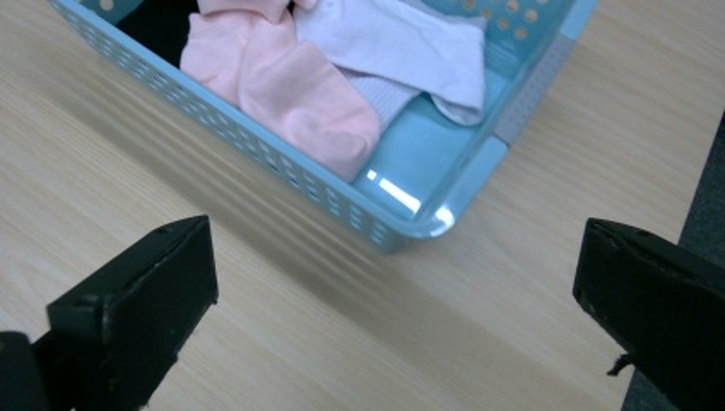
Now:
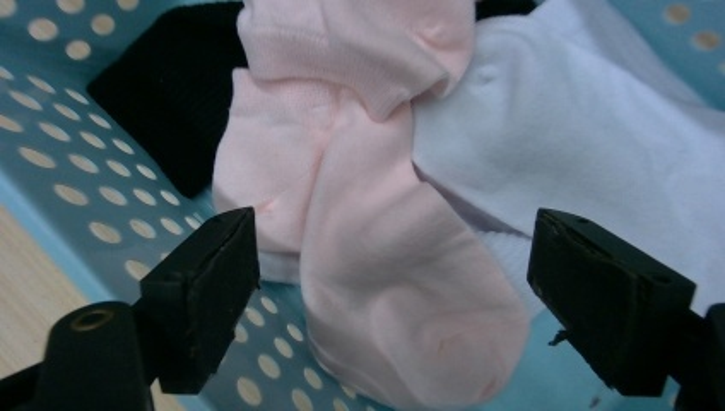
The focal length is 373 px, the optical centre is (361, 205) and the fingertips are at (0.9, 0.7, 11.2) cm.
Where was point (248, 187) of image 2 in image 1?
[203, 68]
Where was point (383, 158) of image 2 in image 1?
[280, 42]
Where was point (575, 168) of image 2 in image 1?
[381, 34]
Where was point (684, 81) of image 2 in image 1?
[428, 6]
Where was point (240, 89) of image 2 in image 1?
[194, 24]
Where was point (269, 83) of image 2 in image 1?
[211, 16]
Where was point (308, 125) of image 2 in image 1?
[236, 36]
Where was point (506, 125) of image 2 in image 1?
[342, 16]
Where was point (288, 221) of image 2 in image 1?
[228, 82]
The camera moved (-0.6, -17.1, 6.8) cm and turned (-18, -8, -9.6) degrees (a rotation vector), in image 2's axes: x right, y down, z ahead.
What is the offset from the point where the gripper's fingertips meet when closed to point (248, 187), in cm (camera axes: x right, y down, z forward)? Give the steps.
Match in image 1: (203, 68)
Lens distortion: small
With the camera's turn undone = (203, 68) rotated by (18, 8, 9.6) degrees = (276, -102)
Shift in y = -102 - 187 = -289 px
Pixels from centre = -102 - 205 = -307 px
Depth = (focal length * move down - pixels from centre * move ahead) / shift = (373 * (-17.1) - (-307) * 6.8) / (-289) = (-6378.3 - (-2087.6)) / (-289) = -4290.7 / (-289) = 14.8 cm
Right of the camera = (x - centre x) * depth / focal length = (248 - 361) * 14.8 / 373 = -4.5 cm
Down from the camera = (y - centre y) * depth / focal length = (187 - 205) * 14.8 / 373 = -0.7 cm
Offset = (right, down, depth) - fingertips = (-4.5, -0.7, 14.8) - (0.9, 0.7, 11.2) = (-5.4, -1.4, 3.6) cm
Would closing now pinch that exact spot? no
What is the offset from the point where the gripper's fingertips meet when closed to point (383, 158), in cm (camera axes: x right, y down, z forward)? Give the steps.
Match in image 1: (280, 42)
Lens distortion: small
With the camera's turn undone = (280, 42) rotated by (18, 8, 9.6) degrees = (366, -131)
Shift in y = -131 - 158 = -289 px
Pixels from centre = -131 - 205 = -336 px
Depth = (focal length * move down - pixels from centre * move ahead) / shift = (373 * (-17.1) - (-336) * 6.8) / (-289) = (-6378.3 - (-2284.8)) / (-289) = -4093.5 / (-289) = 14.2 cm
Right of the camera = (x - centre x) * depth / focal length = (383 - 361) * 14.2 / 373 = 0.8 cm
Down from the camera = (y - centre y) * depth / focal length = (158 - 205) * 14.2 / 373 = -1.8 cm
Offset = (right, down, depth) - fingertips = (0.8, -1.8, 14.2) - (0.9, 0.7, 11.2) = (-0.1, -2.5, 3.0) cm
Would closing now pinch that exact spot? no
